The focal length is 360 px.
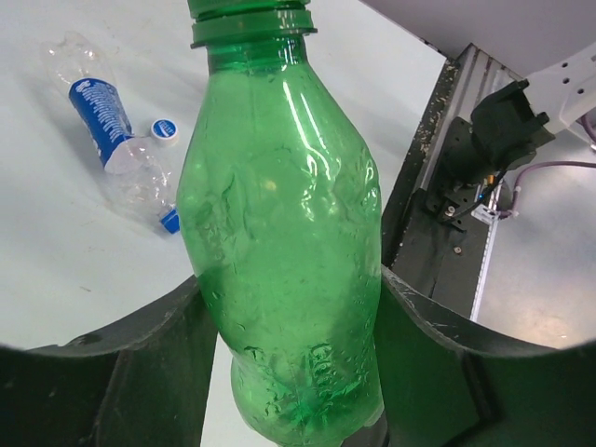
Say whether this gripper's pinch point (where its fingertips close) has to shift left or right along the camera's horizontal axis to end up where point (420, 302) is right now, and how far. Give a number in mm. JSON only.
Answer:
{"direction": "right", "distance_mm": 35}

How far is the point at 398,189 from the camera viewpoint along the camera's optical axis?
508 mm

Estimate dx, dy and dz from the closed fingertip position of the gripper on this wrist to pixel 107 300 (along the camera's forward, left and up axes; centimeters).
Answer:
(19.4, 18.2, -5.3)

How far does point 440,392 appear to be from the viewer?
0.236 feet

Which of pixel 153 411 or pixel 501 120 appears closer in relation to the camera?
pixel 153 411

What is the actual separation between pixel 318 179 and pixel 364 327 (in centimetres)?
5.6

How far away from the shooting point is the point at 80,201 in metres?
0.369

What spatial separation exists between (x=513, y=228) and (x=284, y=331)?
0.536m

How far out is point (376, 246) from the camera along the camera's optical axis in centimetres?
11.4

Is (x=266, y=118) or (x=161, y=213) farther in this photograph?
(x=161, y=213)

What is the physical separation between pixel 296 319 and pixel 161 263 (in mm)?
299

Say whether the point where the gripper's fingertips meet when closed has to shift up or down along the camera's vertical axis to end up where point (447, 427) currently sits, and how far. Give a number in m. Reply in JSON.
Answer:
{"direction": "down", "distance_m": 0.022}

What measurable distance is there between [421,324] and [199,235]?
0.204 feet

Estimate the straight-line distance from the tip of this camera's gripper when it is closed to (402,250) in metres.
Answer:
0.340

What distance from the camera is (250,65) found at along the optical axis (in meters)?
0.089

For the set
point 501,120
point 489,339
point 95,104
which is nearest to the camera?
point 489,339

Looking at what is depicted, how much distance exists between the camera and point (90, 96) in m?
0.346

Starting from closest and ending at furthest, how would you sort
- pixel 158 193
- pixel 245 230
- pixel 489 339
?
pixel 489 339, pixel 245 230, pixel 158 193

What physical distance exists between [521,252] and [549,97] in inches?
8.99

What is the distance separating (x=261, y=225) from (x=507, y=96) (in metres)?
0.435

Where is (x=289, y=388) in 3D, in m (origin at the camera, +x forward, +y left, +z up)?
(0.121, 0.004, -0.054)

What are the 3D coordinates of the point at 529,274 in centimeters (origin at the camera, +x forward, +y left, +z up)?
(51.2, -32.4, -6.8)

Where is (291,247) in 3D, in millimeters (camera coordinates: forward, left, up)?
(96, 2, -6)

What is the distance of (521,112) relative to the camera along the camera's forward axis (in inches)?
16.08

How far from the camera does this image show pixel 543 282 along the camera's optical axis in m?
0.514

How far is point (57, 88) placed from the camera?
40.2 cm

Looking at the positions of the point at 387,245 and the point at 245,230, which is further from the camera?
the point at 387,245
